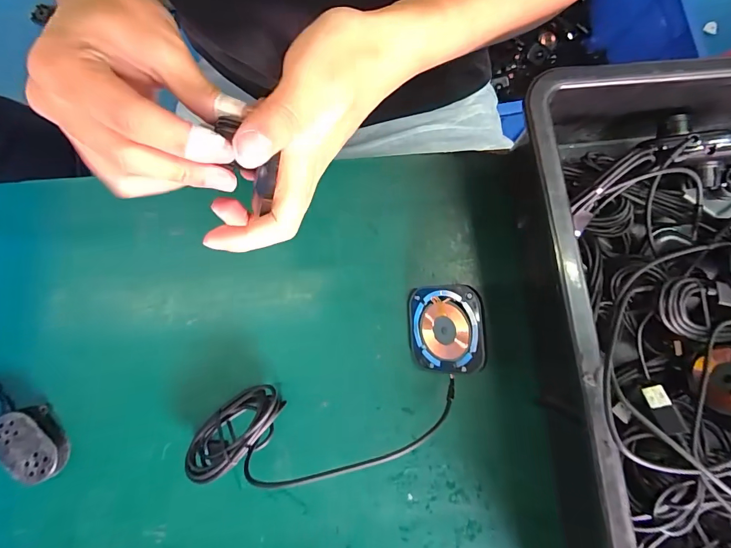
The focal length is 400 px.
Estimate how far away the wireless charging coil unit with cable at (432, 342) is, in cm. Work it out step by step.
Opposite edges: (187, 477), (482, 302)
Actual size: about 23.8 cm
Size in the image = sqrt((482 - 187)^2 + (477 - 302)^2) = 343 px
Depth = focal length * actual size / size in the image = 400 * 23.8 / 343 = 27.8 cm
